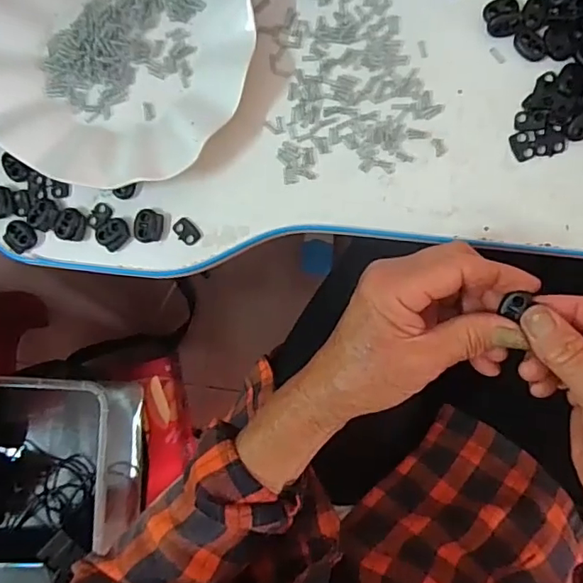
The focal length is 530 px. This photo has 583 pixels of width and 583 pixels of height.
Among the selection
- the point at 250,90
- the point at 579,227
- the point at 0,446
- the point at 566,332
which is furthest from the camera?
the point at 0,446

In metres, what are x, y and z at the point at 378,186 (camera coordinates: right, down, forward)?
(0.057, -0.069, 0.340)

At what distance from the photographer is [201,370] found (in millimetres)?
1081

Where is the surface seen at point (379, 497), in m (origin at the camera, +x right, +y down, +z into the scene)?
(0.069, 0.159, 0.411)

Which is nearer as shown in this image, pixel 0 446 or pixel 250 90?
pixel 250 90

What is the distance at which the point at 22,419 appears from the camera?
2.379 feet

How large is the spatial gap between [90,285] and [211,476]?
35.43 inches

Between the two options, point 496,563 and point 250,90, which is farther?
point 496,563

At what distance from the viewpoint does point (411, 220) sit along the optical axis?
1.103 ft

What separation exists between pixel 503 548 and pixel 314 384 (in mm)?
223

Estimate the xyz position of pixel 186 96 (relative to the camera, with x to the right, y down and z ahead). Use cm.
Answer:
(-6.8, -12.9, 35.2)

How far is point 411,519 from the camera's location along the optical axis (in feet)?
1.289

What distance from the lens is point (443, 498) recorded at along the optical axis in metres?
0.422

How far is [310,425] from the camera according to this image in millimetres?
319

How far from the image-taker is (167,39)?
1.181ft

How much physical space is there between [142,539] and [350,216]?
245 mm

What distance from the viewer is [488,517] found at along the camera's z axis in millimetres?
401

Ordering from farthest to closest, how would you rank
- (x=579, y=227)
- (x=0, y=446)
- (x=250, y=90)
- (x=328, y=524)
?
(x=0, y=446) > (x=328, y=524) > (x=250, y=90) > (x=579, y=227)

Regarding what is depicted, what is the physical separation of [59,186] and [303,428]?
231mm

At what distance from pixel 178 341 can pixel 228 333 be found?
11.7 centimetres

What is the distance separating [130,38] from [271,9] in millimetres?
96

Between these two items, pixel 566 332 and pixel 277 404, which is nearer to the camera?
pixel 566 332

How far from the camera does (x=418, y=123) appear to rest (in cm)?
33.6
